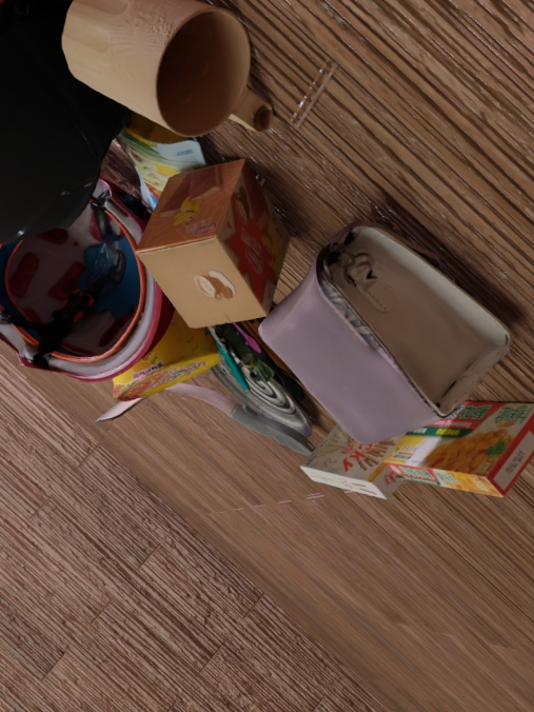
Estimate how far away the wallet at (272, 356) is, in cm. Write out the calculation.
Edge pixels: (245, 321), (303, 387)
Physical size across the view ≈ 9.2 cm
Size in pixels = √((303 − 245)² + (387 − 321)²) = 88 px
Focal length ≈ 970 px
Depth = focal length × physical size ÷ size in pixels = 970 × 9.2 ÷ 88 = 101.4 cm
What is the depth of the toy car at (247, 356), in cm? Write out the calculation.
Edge pixels: (225, 324), (265, 380)
Physical size across the view ≈ 7.8 cm
Size in pixels = √((265 − 225)² + (380 − 324)²) = 69 px
Depth = focal length × physical size ÷ size in pixels = 970 × 7.8 ÷ 69 = 109.7 cm
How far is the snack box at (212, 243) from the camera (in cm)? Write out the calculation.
Edge pixels: (212, 165), (212, 326)
Physical size across the view ≈ 13.2 cm
Size in pixels = 326 − 165 = 161 px
Depth = focal length × physical size ÷ size in pixels = 970 × 13.2 ÷ 161 = 79.5 cm
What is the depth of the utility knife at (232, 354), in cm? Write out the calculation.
Edge pixels: (225, 324), (249, 392)
Physical size across the view ≈ 8.1 cm
Size in pixels = √((249 − 225)² + (392 − 324)²) = 72 px
Depth = focal length × physical size ÷ size in pixels = 970 × 8.1 ÷ 72 = 109.1 cm
